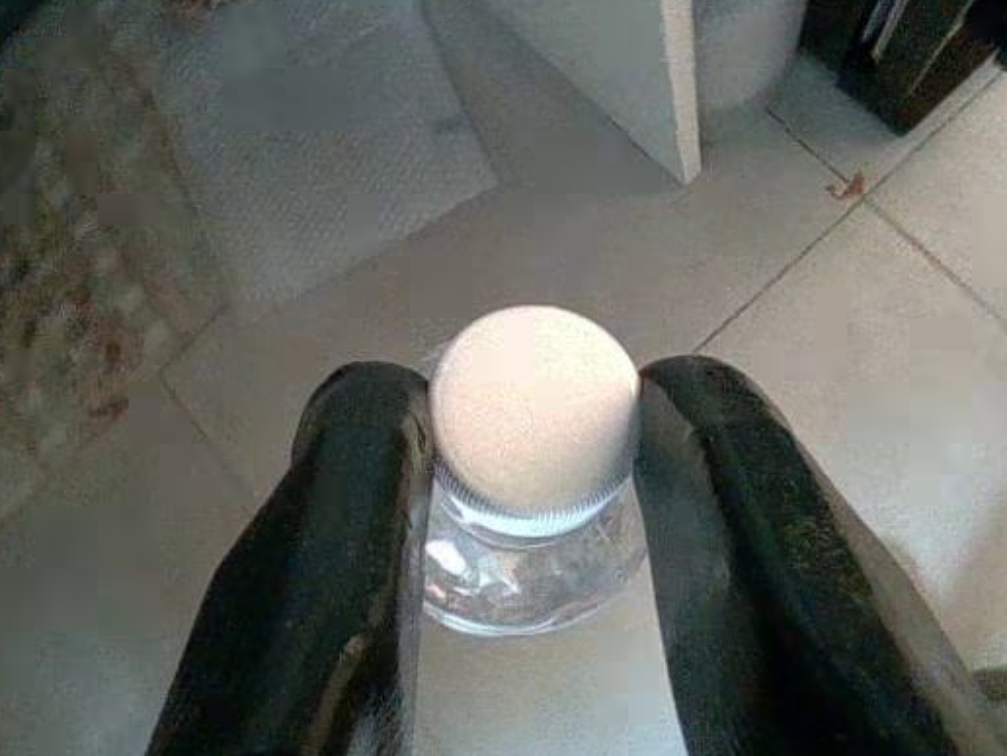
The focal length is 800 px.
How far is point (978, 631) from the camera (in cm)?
59.0
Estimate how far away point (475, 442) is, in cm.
9.3
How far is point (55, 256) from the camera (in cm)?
87.3
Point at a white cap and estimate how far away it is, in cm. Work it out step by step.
Pixel: (535, 387)
Edges: (534, 307), (534, 534)
Span in pixels = 534 − 307 = 227 px
True span ≈ 2.8 cm
Depth = focal length × true span ÷ span in pixels = 800 × 2.8 ÷ 227 = 9.9 cm
